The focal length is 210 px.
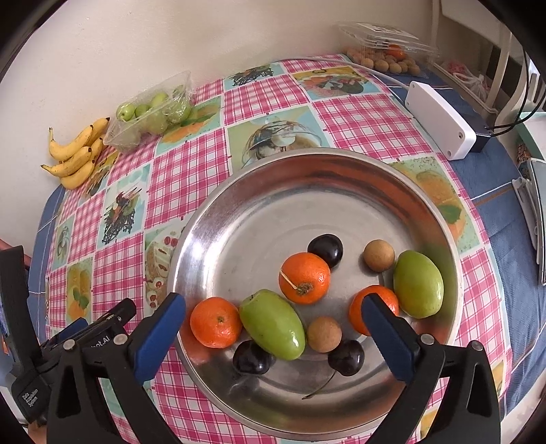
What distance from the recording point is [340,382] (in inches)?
5.06

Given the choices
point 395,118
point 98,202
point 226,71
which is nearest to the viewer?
point 395,118

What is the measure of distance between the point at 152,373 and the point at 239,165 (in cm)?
21.6

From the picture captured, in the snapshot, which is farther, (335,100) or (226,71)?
(226,71)

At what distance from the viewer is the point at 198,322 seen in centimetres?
13.8

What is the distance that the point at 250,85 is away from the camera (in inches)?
12.00

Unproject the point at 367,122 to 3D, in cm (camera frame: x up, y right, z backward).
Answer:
(14.0, 11.9, -21.5)

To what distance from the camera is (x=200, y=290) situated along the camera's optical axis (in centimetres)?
17.2

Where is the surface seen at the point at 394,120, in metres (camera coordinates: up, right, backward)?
(0.148, 0.159, -0.208)

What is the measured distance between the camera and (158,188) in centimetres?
24.8

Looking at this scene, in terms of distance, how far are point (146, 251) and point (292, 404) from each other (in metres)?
0.219

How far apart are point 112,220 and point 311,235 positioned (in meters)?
0.292

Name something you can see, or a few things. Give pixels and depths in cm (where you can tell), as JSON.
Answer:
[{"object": "bananas", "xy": [77, 155]}, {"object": "steel plate", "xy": [239, 212], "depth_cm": 19.2}, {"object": "white box", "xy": [440, 120]}, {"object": "tray", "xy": [149, 109], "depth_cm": 25.4}]

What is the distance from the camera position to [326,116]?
23.0 centimetres

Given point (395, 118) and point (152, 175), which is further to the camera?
point (152, 175)

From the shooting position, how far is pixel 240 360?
0.136 m

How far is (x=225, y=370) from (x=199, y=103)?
1.334ft

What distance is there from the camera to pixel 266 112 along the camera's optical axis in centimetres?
25.3
